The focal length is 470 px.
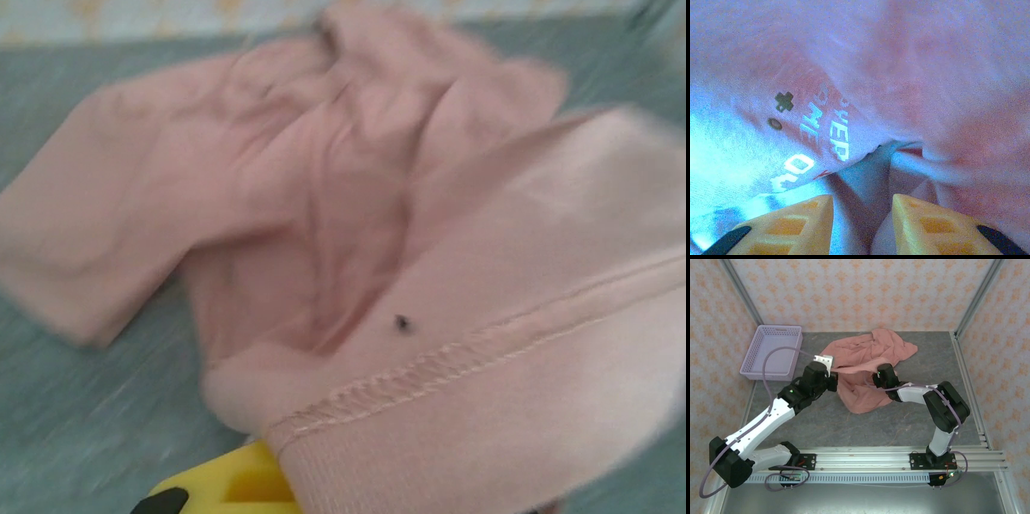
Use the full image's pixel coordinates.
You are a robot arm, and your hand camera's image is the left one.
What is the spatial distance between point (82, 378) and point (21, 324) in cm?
6.0

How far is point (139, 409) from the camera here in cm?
29.9

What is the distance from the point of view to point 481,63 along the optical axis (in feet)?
1.796

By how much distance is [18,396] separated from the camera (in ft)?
0.947

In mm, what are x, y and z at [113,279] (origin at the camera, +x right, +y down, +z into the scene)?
(-169, 16, 339)

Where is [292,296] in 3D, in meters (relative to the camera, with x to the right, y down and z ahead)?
(-0.039, 0.030, 0.360)

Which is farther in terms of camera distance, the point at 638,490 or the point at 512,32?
the point at 512,32

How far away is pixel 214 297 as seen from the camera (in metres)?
0.346

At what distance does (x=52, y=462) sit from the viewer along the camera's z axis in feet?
0.900

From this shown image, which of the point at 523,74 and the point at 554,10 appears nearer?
the point at 523,74

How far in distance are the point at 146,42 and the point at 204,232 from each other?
0.843 feet

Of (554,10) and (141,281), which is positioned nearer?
(141,281)

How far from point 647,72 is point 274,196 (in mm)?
540

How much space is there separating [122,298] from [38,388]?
3.02 inches

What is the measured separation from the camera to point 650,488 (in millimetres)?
338

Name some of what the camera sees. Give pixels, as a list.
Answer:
- ribbed hem [463, 437]

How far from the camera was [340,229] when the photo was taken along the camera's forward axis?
1.279 feet

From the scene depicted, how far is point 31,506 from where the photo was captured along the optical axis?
0.261 meters
